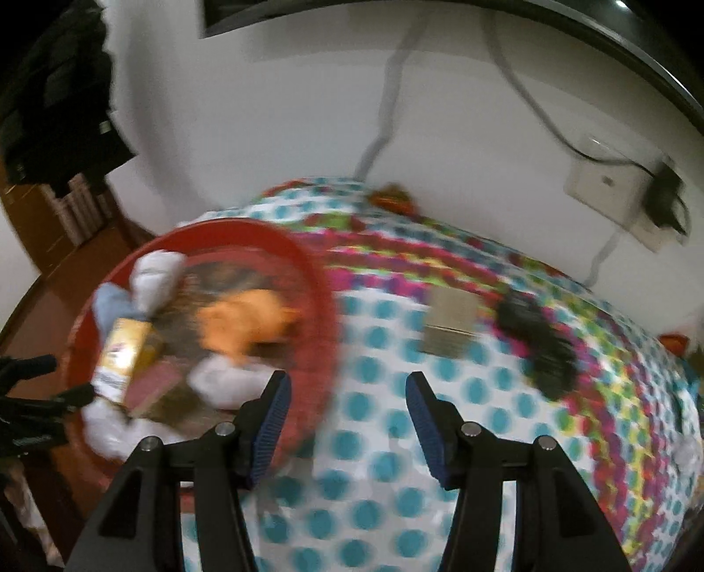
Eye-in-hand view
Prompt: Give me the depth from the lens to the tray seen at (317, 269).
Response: 0.250 m

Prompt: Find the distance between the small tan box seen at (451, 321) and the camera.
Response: 0.204 m

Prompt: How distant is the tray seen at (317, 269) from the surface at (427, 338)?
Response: 0.117 m

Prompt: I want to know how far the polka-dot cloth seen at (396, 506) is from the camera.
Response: 0.153 m

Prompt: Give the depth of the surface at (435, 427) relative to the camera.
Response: 0.077 m

